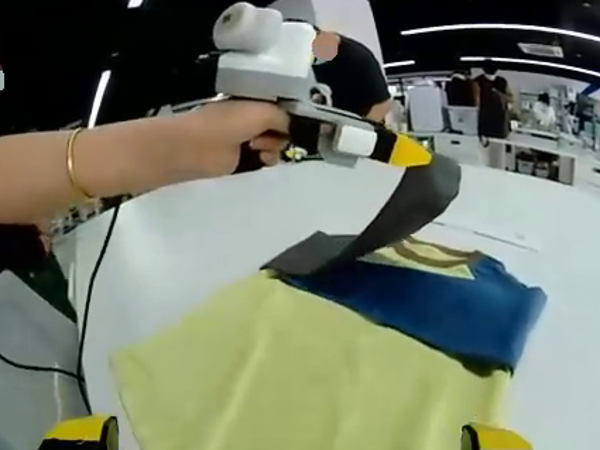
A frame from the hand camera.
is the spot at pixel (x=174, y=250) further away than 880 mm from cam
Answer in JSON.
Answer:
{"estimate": false}
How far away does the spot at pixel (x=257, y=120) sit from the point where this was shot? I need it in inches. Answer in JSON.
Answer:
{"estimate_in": 8.3}
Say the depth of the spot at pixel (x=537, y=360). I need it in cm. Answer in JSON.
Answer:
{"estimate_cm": 18.6}
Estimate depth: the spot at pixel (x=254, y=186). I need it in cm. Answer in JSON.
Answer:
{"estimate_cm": 99.1}
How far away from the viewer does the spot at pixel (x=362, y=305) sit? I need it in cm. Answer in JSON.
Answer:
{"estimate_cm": 30.9}
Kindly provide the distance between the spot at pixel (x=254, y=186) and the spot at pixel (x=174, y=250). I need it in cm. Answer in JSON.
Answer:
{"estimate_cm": 45.5}
